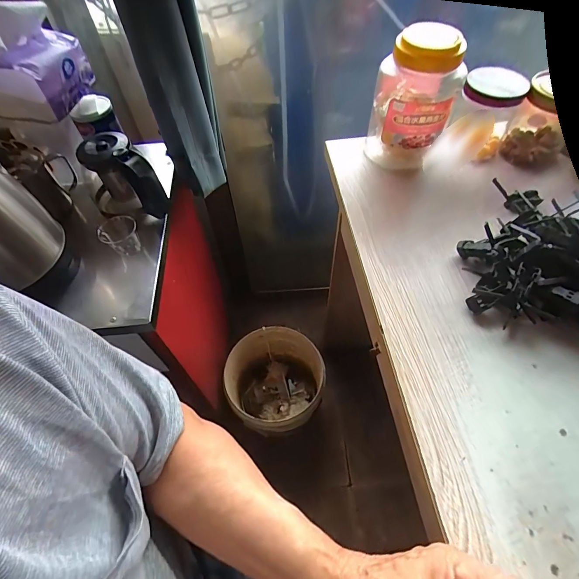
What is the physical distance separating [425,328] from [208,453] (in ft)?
0.865

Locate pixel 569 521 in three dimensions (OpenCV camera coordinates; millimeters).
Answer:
(234, 194, 291)

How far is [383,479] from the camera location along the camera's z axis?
3.099 ft

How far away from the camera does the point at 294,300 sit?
49.34 inches

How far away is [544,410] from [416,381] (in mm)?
122

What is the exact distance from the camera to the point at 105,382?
0.861 feet

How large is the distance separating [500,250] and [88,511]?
480 mm

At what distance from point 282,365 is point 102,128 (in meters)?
0.824

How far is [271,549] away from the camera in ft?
0.864

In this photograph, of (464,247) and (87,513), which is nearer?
(87,513)

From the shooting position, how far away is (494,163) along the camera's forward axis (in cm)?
55.0

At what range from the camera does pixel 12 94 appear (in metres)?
0.437

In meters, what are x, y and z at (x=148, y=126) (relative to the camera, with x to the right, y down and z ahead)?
(-0.327, -0.376, 0.804)

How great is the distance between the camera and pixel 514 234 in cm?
44.1

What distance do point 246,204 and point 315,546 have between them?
4.548 ft

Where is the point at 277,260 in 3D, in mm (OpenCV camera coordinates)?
(-46, -114, 1369)

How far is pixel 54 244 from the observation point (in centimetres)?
48.7

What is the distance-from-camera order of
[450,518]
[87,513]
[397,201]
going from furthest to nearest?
[397,201], [450,518], [87,513]

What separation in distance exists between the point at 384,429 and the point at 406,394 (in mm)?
722

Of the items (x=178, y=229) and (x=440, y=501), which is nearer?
(x=440, y=501)

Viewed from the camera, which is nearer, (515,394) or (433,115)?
(515,394)

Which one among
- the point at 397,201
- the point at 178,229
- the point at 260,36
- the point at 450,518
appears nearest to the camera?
the point at 450,518

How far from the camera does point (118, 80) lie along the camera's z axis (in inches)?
25.77
